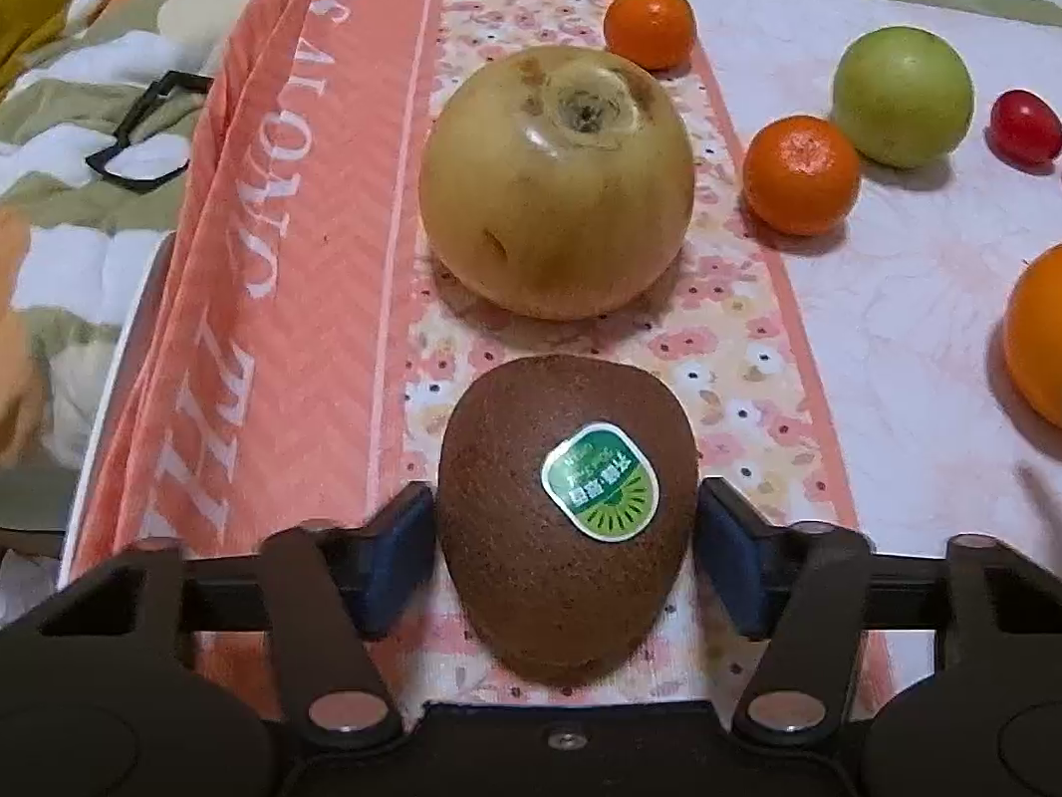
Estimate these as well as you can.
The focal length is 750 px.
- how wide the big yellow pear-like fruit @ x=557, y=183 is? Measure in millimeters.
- Looks like 67 millimeters.
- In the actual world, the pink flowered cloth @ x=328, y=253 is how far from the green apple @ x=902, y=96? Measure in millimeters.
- Just about 190 millimeters.
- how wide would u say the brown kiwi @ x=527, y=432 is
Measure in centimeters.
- About 4.7 centimeters, judging by the image.
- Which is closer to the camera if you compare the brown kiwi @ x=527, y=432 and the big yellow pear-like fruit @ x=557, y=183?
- Pretty sure it's the brown kiwi.
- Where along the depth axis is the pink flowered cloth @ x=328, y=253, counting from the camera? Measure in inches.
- Estimated at 8.3 inches.
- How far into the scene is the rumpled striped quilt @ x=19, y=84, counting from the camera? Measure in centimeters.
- 57.8 centimeters.
